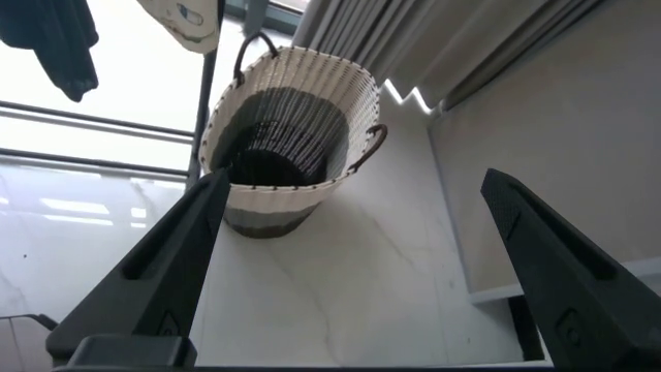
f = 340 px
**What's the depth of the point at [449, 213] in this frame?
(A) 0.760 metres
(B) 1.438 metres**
B

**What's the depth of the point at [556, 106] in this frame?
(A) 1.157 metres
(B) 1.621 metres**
A

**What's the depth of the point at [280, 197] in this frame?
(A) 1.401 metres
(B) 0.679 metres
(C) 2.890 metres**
B

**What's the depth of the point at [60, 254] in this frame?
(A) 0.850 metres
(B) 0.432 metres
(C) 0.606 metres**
A

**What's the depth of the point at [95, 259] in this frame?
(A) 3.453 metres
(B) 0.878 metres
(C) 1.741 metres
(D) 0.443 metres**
B

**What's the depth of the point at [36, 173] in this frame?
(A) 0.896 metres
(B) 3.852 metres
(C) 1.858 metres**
A

